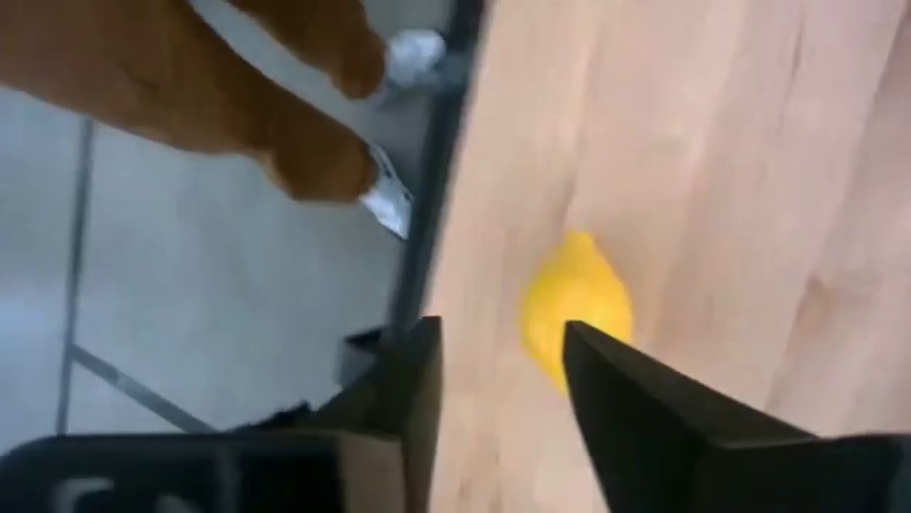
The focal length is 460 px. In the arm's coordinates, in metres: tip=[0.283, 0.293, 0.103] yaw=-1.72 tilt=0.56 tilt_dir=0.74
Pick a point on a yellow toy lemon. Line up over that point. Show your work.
Yellow toy lemon: pixel (577, 291)
Spot straight below the gripper: (564, 307)
Offset right in the picture ≈ 0.004 m
Offset up in the picture ≈ 0.007 m
Picture right, in the arm's axes = (cos(yaw), sin(yaw)) = (cos(-1.72), sin(-1.72)) = (-0.149, -0.989)
Picture up, in the arm's axes = (-sin(yaw), cos(yaw)) = (0.989, -0.149)
Move = offset right * picture right + offset up * picture up = 0.004 * (-0.149, -0.989) + 0.007 * (0.989, -0.149) = (0.006, -0.005) m
Target = tip + move = (0.283, 0.293) + (0.006, -0.005) = (0.289, 0.288) m
Length of the move = sqrt(0.006^2 + (-0.005)^2) = 0.008 m
Lined up already (within 0.02 m)? 0.008 < 0.02, so yes
